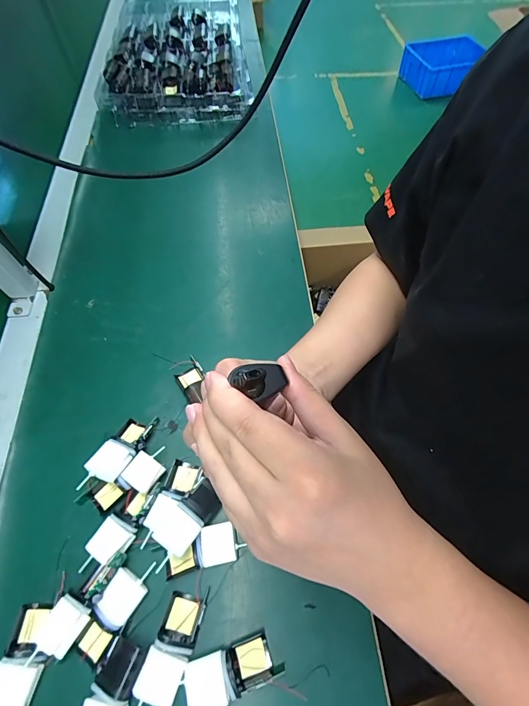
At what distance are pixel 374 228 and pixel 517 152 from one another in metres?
0.23

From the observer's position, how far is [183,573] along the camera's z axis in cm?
37.7

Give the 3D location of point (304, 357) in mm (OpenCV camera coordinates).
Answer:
(41, 4, 354)

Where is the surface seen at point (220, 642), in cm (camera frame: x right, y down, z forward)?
(-4.1, 28.3, 35.9)

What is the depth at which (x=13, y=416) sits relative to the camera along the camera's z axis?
466mm

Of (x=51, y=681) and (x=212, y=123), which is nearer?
(x=51, y=681)

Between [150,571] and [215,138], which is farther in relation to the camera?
[215,138]

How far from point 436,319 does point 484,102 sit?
149 mm

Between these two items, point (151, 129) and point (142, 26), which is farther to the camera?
point (142, 26)

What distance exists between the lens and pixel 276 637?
0.35 m

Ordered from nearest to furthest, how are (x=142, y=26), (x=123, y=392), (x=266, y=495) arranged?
(x=266, y=495)
(x=123, y=392)
(x=142, y=26)

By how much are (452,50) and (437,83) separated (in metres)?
0.27

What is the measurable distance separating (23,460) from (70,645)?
203 millimetres

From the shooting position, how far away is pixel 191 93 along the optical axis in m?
0.73

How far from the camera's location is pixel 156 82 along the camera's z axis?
2.421 feet

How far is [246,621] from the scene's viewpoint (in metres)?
0.36

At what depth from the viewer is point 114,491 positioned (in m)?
0.41

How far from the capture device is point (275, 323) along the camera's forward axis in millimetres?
518

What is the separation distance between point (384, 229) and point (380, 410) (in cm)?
21.3

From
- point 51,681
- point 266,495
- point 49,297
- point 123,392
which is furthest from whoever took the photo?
point 49,297

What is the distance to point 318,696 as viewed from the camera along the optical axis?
12.83 inches

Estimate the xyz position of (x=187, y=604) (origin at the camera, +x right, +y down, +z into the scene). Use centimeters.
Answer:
(-7.6, 25.0, 36.6)
